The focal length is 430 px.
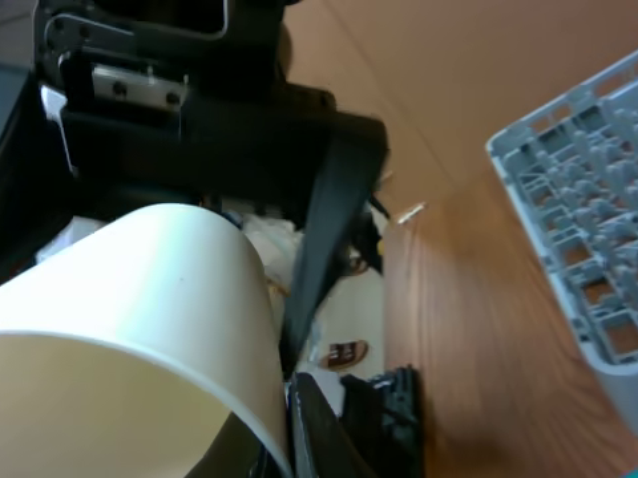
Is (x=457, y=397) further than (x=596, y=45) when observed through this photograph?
No

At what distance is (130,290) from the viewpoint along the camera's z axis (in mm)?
67

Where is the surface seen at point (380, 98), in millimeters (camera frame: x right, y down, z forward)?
(113, -260, 812)

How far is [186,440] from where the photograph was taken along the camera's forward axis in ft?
0.374

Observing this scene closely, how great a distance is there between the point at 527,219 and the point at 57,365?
57.2 cm

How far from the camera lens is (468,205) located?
84.0 centimetres

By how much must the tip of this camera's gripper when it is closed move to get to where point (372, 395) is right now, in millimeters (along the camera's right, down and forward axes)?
(66, 136, 382)

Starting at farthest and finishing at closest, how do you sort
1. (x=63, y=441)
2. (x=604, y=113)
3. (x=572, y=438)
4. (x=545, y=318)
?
(x=604, y=113), (x=545, y=318), (x=572, y=438), (x=63, y=441)

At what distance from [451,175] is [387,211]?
14.9 centimetres

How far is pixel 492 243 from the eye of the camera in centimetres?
73.0

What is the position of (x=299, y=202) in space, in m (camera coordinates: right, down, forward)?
(-0.008, -0.014, 0.164)

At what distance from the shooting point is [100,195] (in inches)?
6.47

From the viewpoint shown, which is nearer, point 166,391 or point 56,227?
point 166,391

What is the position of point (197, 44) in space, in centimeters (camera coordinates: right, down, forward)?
(-4.1, -6.5, 14.0)

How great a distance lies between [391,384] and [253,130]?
21.69 inches

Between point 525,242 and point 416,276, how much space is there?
189 millimetres

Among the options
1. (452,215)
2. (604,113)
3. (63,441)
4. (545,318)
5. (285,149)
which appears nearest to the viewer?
(63,441)

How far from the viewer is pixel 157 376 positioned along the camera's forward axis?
11.6 cm

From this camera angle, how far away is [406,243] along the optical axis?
0.889 meters

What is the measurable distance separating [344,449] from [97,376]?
7.7 centimetres

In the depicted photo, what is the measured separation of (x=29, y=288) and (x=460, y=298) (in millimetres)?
688

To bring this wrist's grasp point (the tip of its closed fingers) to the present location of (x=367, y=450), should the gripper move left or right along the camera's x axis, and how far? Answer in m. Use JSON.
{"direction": "right", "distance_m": 0.056}

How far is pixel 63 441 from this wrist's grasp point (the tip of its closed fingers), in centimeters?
5.5

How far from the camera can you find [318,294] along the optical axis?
0.387 feet

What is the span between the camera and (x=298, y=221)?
0.566 feet

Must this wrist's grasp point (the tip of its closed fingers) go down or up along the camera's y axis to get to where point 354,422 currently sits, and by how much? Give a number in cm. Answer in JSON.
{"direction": "down", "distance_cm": 15.3}

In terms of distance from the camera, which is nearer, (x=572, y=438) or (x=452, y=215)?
(x=572, y=438)
